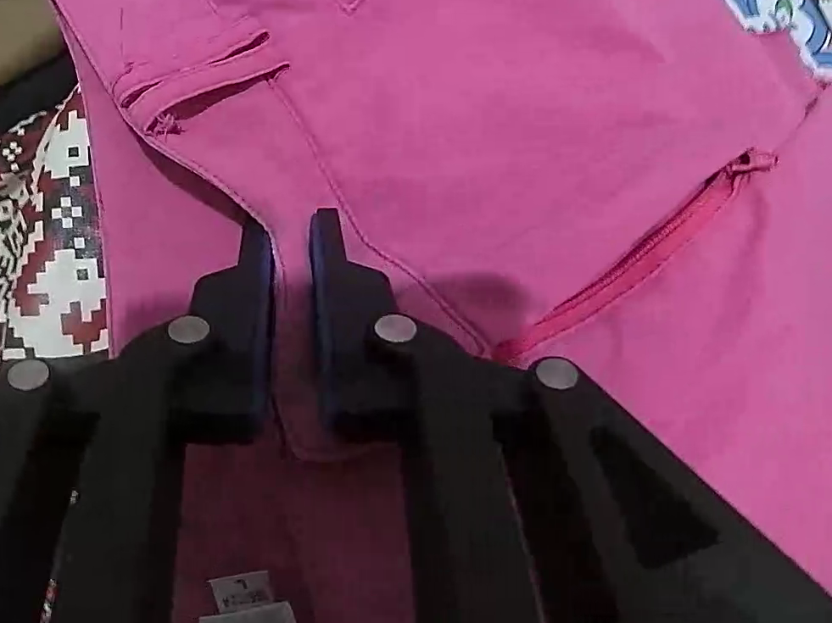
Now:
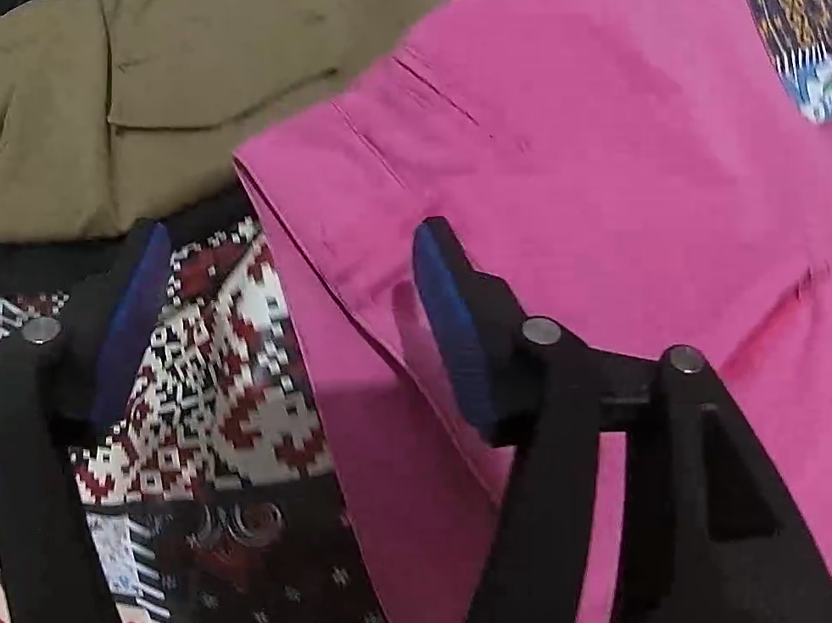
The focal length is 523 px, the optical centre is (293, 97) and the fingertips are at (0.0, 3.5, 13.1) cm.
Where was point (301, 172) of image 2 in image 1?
[109, 1]
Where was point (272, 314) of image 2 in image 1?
[72, 163]
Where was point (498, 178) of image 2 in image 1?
[337, 16]
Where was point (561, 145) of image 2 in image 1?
out of view
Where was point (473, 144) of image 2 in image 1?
out of view
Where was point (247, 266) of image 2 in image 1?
[58, 114]
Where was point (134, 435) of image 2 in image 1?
out of view
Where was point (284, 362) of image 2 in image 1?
[78, 218]
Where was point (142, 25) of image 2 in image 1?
out of view
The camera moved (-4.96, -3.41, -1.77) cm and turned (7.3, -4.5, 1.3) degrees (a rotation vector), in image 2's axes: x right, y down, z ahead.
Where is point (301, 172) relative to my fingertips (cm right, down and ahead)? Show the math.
Match in image 1: (109, 1)
Lens distortion: small
Corrected for the turn = (109, 1) rotated by (-7.3, 4.5, -1.3) degrees = (155, 74)
Shift in x = 155 - 301 = -146 px
Pixels from centre = 155 - 293 = -138 px
Depth = (focal length * move right - pixels from centre * move ahead) / shift = (523 * (-4.96) - (-138) * (-1.77)) / (-146) = (-2594.08 - 244.26) / (-146) = -2838.34 / (-146) = 19.4 cm
Right of the camera = (x - centre x) * depth / focal length = (301 - 293) * 19.4 / 523 = 0.3 cm
Down from the camera = (y - centre y) * depth / focal length = (172 - 97) * 19.4 / 523 = 2.8 cm
Offset = (right, down, depth) - fingertips = (0.3, 2.8, 19.4) - (0.0, 3.5, 13.1) = (0.3, -0.7, 6.3) cm
Would the fingertips close on that exact spot? no
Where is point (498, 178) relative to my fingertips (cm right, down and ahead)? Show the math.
Match in image 1: (337, 16)
Lens distortion: too large to triangulate
Estimated depth ≈ 17.2 cm
Right of the camera ≈ 7.2 cm
Down from the camera ≈ 2.9 cm
Offset = (right, down, depth) - fingertips = (7.2, 2.9, 17.2) - (0.0, 3.5, 13.1) = (7.2, -0.6, 4.1) cm
Would the fingertips close on that exact spot? no
